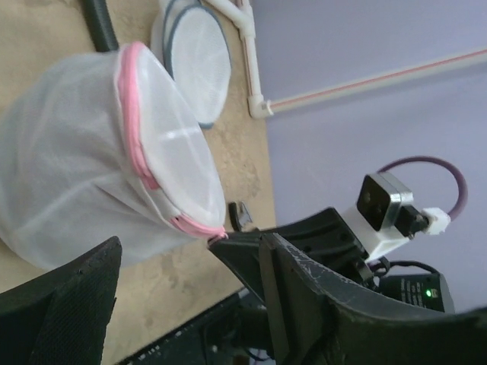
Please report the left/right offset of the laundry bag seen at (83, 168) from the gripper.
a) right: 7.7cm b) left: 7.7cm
b

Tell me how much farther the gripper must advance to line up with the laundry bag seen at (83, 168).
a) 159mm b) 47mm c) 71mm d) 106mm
c

